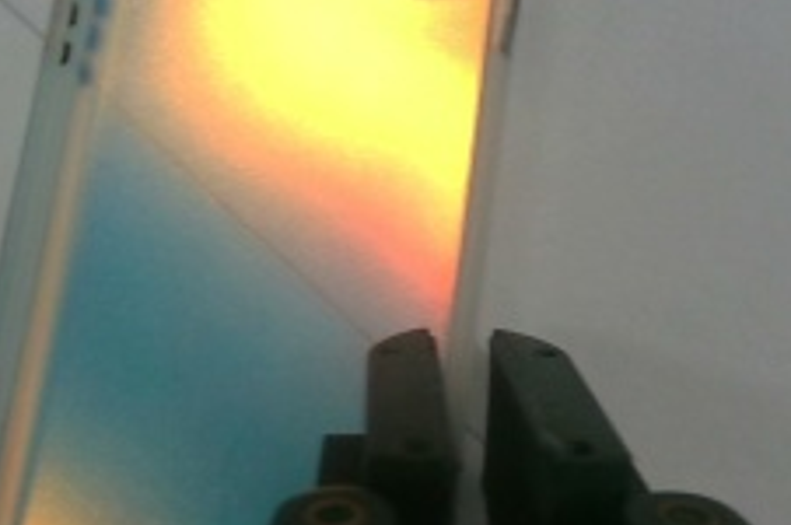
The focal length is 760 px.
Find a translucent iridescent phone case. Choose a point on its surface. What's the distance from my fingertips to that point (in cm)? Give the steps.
Where the fingertips would meet: at (450, 404), depth ≈ 11.2 cm
Translucent iridescent phone case: at (239, 229), depth ≈ 12.4 cm
Ahead = object depth - fingertip depth = 12.4 - 11.2 = 1.2 cm
Right of the fingertips ≈ -3.3 cm
Down from the fingertips ≈ -2.8 cm
Distance = sqrt(ahead^2 + right^2 + down^2) = sqrt(1.2^2 + (-3.3)^2 + (-2.8)^2) = 4.5 cm
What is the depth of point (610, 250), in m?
0.115
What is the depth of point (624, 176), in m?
0.116
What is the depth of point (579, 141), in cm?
11.8
